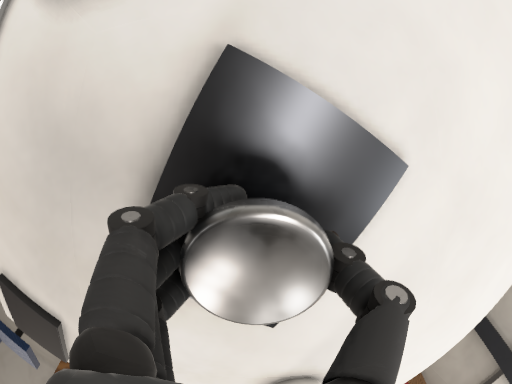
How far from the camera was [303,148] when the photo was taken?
136 millimetres

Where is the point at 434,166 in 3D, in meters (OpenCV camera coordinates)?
(0.141, -0.020, 0.149)

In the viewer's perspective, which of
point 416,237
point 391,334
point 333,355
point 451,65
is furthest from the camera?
point 333,355

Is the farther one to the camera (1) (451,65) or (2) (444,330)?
(2) (444,330)

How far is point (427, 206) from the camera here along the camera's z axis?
16.2cm

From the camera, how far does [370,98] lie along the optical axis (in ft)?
0.437

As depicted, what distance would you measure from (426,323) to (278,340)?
209 millimetres

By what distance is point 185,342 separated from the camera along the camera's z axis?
8.80 inches

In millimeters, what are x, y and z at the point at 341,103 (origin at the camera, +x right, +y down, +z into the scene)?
(54, -56, 135)

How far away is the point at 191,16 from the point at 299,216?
0.436 feet

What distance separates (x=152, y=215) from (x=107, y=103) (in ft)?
0.362

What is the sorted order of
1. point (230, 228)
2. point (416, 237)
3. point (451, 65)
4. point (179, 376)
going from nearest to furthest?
point (230, 228) < point (451, 65) < point (416, 237) < point (179, 376)

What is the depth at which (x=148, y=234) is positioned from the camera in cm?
7.0

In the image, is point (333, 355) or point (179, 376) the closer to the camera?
point (333, 355)

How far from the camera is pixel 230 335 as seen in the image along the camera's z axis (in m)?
0.215

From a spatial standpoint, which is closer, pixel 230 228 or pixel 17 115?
pixel 230 228

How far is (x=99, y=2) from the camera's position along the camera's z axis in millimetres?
103

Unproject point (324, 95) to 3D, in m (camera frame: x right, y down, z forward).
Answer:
(0.042, -0.060, 0.133)

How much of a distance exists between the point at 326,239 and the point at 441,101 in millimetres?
144

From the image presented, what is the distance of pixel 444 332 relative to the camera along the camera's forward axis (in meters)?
0.247

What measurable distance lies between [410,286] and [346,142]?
0.582 feet

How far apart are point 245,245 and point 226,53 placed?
0.102 metres

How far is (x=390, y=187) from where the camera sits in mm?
145
